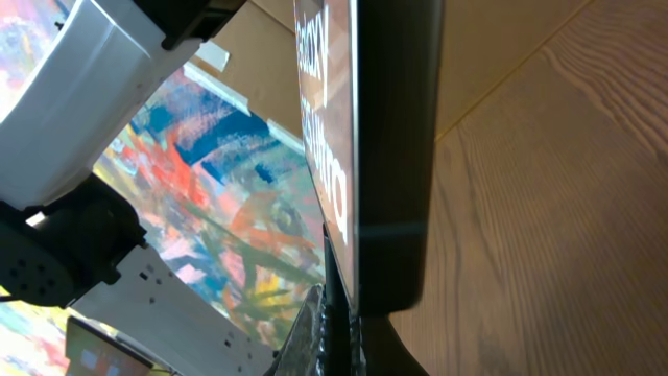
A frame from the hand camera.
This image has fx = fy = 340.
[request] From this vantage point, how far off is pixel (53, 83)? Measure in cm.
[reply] The camera is 20.7 centimetres from pixel (53, 83).
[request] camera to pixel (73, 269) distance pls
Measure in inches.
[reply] The depth is 10.5 inches.
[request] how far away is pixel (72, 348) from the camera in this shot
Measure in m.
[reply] Somewhere near 1.473 metres.
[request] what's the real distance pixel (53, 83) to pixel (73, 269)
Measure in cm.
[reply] Best guess: 14.8 centimetres.
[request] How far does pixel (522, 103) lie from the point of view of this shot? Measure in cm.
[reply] It's about 54.2 centimetres away.
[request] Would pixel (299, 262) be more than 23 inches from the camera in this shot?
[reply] yes
